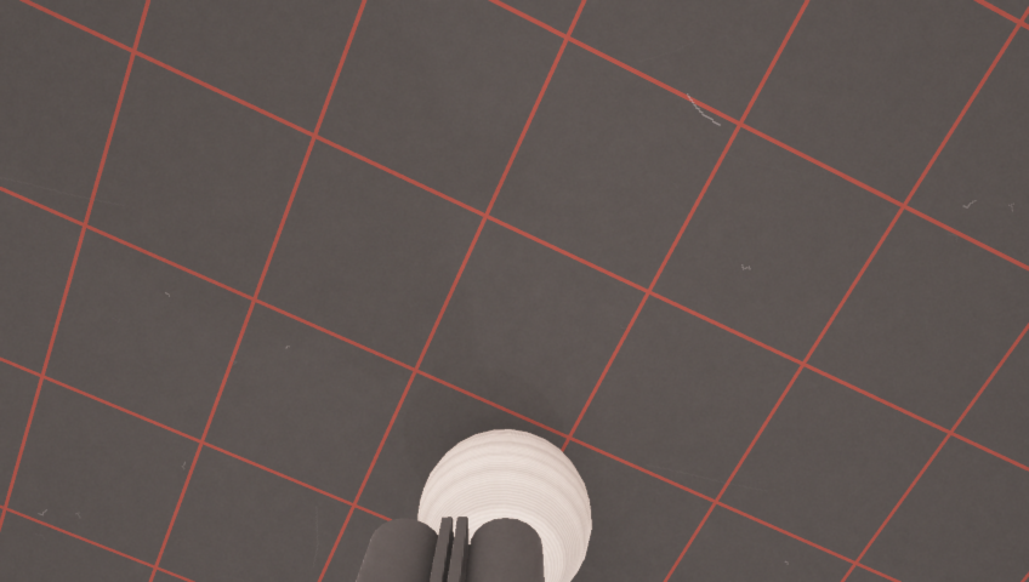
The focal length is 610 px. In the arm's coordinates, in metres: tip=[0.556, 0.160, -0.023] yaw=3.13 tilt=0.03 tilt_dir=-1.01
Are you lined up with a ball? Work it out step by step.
Ball: pixel (515, 491)
Where the gripper would land: (471, 490)
Offset right in the picture: about 0.009 m
Offset up in the picture: about 0.000 m
Picture right, in the arm's axes = (cos(yaw), sin(yaw)) = (cos(3.13), sin(3.13)) = (-1.000, 0.012)
Picture up, in the arm's axes = (-sin(yaw), cos(yaw)) = (-0.012, -1.000)
Move = offset right * picture right + offset up * picture up = 0.009 * (-1.000, 0.012) + 0.000 * (-0.012, -1.000) = (-0.009, 0.000) m
New position = tip + move = (0.556, 0.160) + (-0.009, 0.000) = (0.547, 0.160) m
Length of the move = sqrt((-0.009)^2 + 0.000^2) = 0.009 m
Lined up (within 0.02 m)? 0.009 < 0.02, so yes
